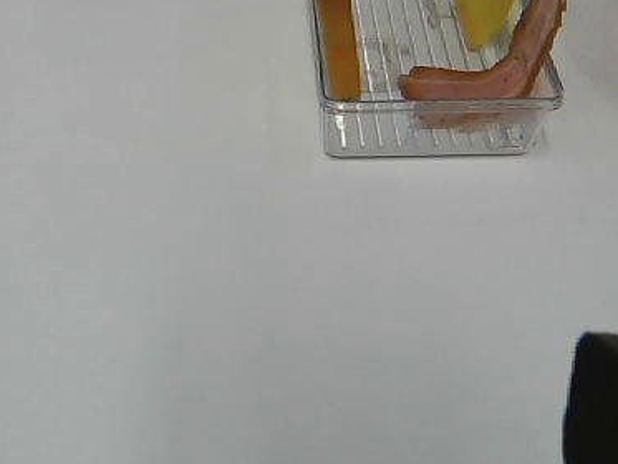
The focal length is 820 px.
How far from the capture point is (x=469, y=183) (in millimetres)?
476

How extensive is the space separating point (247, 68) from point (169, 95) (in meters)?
0.055

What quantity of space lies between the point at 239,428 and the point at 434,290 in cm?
12.5

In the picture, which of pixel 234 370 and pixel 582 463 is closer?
pixel 582 463

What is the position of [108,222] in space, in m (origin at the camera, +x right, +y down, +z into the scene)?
(-0.110, -0.005, 0.442)

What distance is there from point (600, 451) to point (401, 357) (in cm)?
29.0

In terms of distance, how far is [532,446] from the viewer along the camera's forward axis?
38.1cm

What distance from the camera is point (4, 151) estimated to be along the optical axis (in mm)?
469

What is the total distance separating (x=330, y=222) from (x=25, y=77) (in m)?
0.221

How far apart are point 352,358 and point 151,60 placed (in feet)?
0.805

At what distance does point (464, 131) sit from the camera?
18.76 inches

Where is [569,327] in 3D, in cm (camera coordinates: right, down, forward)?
(12.9, 4.7, 42.2)

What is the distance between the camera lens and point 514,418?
1.277ft

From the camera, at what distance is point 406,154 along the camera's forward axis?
0.485 m

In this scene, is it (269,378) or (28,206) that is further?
(28,206)

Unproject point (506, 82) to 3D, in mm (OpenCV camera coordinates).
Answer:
(119, -91, 498)

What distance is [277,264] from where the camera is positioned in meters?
0.433

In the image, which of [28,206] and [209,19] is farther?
[209,19]

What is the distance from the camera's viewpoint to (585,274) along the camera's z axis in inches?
17.41

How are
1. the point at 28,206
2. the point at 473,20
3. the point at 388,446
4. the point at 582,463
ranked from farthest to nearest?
the point at 473,20 > the point at 28,206 > the point at 388,446 > the point at 582,463

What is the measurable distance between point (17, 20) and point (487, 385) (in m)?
0.383

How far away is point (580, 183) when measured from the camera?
48.1 cm

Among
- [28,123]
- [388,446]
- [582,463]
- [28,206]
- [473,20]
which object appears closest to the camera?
[582,463]
